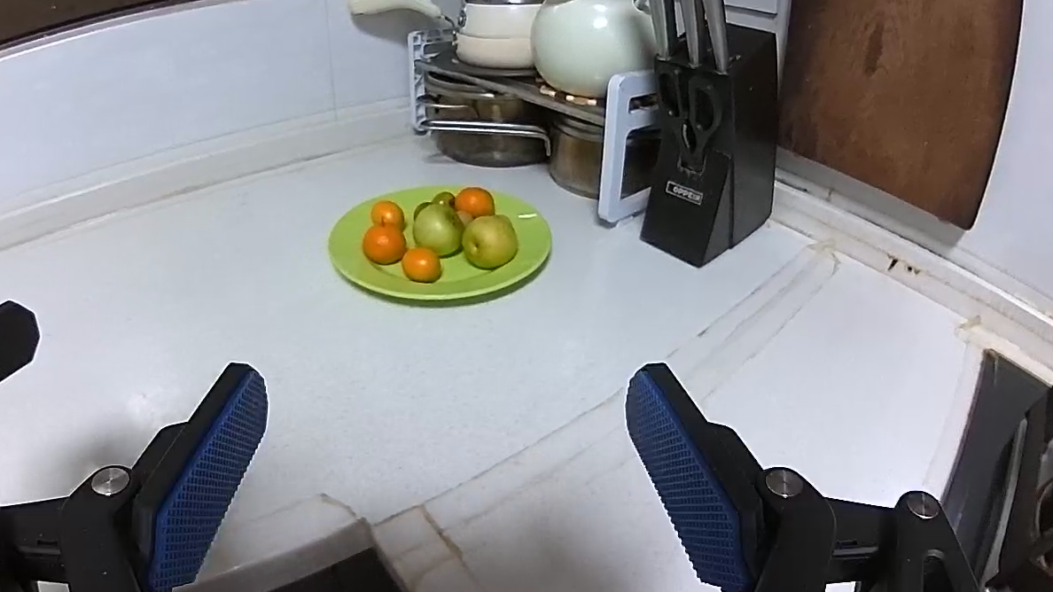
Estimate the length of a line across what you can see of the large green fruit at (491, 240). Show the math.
Actual span ≈ 5.0 cm
Edge pixels: (462, 248), (516, 235)
Apparent span = √((516 − 462)² + (248 − 235)²) = 56 px
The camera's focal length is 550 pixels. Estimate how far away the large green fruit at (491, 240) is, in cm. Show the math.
Depth = focal length × actual span ÷ apparent span = 550 × 5.0 ÷ 56 = 49.1 cm
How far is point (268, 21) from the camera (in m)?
0.696
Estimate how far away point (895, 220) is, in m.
0.457
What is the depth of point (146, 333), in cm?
43.2
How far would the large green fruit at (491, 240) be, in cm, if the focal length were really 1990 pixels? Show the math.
Depth = focal length × actual span ÷ apparent span = 1990 × 5.0 ÷ 56 = 177.7 cm
